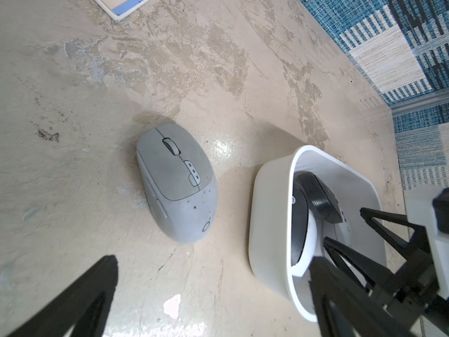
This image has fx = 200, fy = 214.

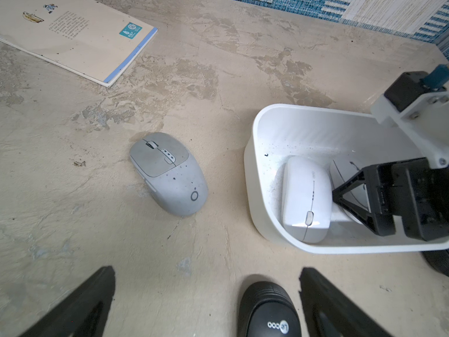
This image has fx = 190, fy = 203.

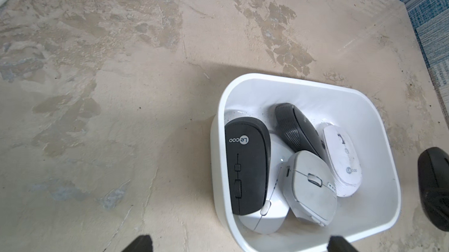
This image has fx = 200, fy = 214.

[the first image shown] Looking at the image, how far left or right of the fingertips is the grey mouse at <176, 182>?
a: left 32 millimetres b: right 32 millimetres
a: left 32 millimetres
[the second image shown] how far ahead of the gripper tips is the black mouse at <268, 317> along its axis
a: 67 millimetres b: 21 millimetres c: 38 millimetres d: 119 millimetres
c: 38 millimetres
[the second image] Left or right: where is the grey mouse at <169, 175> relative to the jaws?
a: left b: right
a: left
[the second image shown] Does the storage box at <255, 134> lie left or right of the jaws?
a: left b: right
b: right
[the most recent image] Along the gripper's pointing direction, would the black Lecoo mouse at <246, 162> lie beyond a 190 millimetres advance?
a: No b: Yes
a: No
